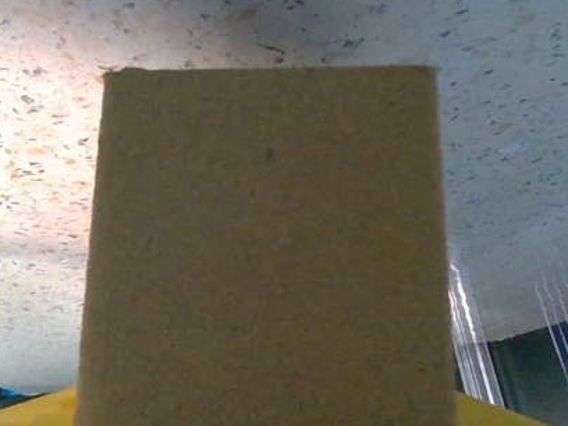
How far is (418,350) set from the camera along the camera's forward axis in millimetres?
56

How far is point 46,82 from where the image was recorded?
11.2 centimetres

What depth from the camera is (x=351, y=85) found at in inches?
2.35

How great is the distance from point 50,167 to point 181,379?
111mm

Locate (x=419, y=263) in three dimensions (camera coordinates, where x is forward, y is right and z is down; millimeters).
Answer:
(57, 14, 5)

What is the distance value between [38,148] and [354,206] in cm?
10.7

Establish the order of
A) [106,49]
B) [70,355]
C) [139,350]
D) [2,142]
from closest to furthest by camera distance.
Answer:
[139,350], [106,49], [2,142], [70,355]

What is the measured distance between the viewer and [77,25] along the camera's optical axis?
0.10m

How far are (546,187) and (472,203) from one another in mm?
29

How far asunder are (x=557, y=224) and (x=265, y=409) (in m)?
0.27

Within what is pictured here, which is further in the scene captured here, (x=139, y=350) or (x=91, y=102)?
(x=91, y=102)

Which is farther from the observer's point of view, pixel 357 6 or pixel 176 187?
pixel 357 6

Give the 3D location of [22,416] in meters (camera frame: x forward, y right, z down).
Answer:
(0.070, -0.035, 0.027)

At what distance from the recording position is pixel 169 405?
0.177ft

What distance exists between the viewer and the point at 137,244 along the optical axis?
5.6 cm

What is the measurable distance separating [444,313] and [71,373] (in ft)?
1.84

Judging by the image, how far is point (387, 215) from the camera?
2.27 inches

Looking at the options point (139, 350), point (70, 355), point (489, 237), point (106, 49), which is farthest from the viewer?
point (70, 355)

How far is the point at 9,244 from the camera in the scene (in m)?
0.20

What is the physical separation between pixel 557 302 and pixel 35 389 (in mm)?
584

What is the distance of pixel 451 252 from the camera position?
30.5cm

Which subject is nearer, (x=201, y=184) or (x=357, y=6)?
(x=201, y=184)

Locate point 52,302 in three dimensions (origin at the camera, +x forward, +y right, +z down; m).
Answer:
(0.279, -0.122, 0.047)
